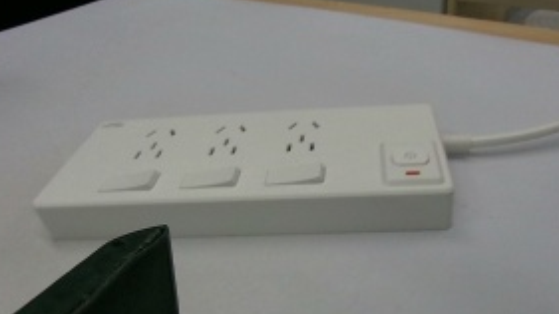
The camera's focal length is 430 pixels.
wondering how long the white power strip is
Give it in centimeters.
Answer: around 20.9 cm
